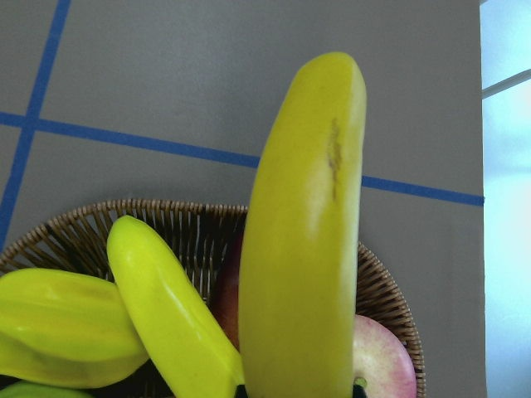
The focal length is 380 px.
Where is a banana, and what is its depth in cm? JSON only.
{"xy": [299, 252], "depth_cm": 10.8}
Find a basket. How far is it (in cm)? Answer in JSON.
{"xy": [69, 242], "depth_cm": 26.2}
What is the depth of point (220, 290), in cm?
25.6
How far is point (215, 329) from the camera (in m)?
0.22
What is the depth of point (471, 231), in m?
0.36
